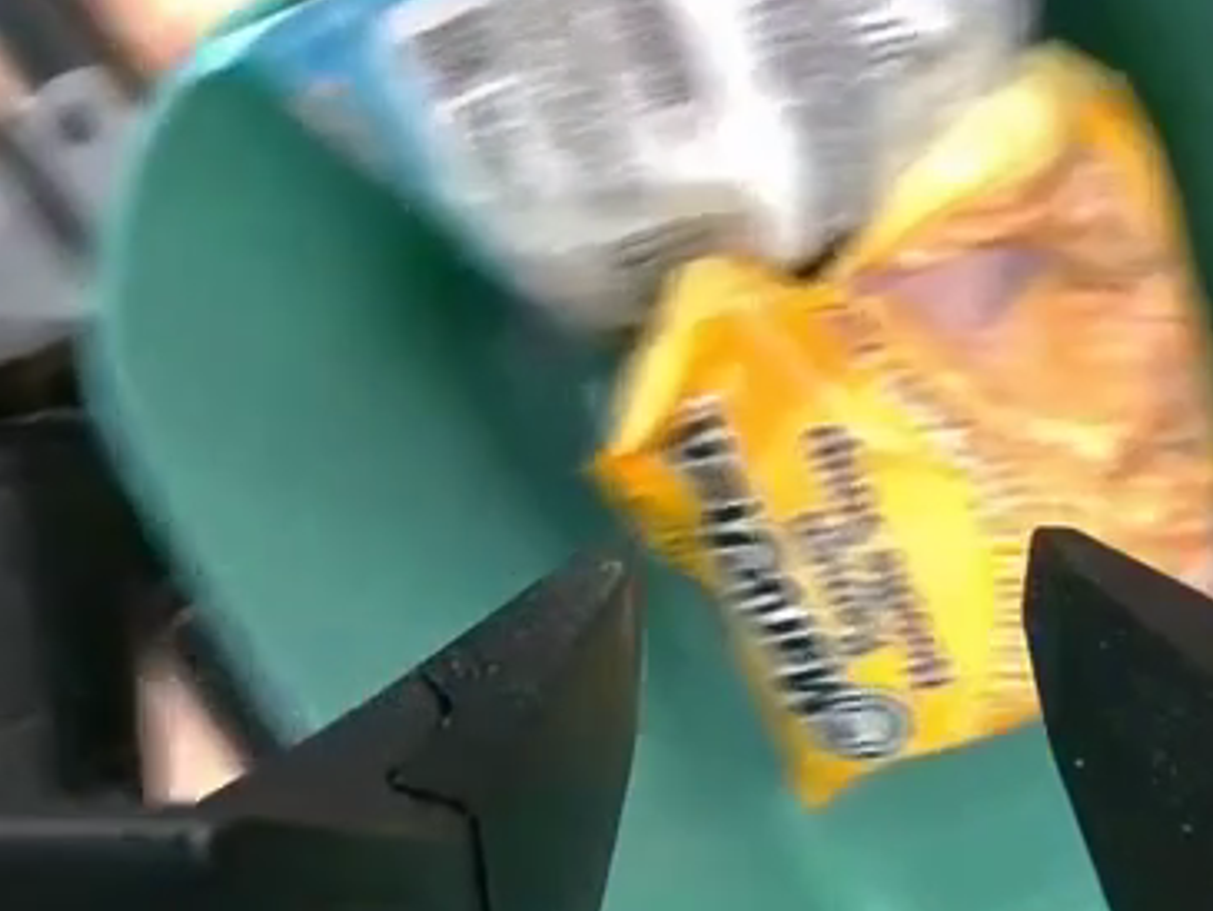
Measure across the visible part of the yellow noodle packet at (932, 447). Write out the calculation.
True size ≈ 11.5 cm
Edge pixels: (703, 588), (1194, 288)
Apparent size = √((1194 - 703)² + (588 - 288)²) = 575 px
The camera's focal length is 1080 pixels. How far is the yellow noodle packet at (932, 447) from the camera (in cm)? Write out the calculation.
Depth = focal length × true size / apparent size = 1080 × 11.5 / 575 = 21.6 cm
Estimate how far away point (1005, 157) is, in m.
0.20
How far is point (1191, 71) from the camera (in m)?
0.20
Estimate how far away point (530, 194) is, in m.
0.16
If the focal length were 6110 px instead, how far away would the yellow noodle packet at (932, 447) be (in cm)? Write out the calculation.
Depth = focal length × true size / apparent size = 6110 × 11.5 / 575 = 122.2 cm
